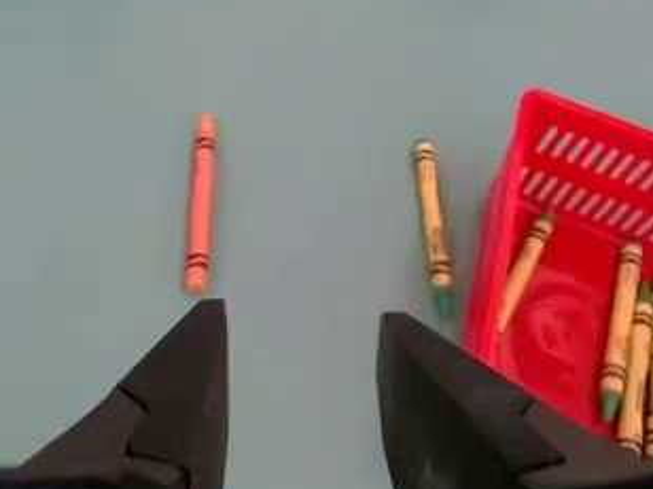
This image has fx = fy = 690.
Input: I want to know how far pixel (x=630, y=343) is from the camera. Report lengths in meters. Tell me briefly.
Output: 0.313 m, roughly.
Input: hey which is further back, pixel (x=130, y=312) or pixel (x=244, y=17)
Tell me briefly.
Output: Looks like pixel (x=244, y=17).
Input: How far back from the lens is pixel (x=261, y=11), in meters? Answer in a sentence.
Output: Pixel (x=261, y=11) sits about 0.368 m away.
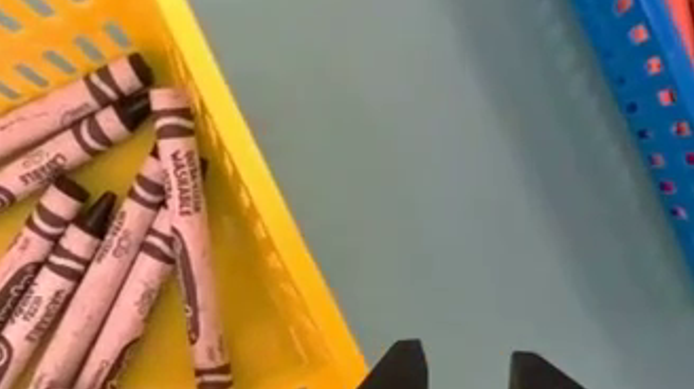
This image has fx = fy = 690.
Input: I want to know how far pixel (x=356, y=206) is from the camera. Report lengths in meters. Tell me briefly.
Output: 0.179 m, roughly.
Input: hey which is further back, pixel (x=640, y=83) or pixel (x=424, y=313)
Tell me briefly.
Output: Looks like pixel (x=424, y=313).
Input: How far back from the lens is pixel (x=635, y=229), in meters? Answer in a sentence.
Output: Pixel (x=635, y=229) sits about 0.178 m away.
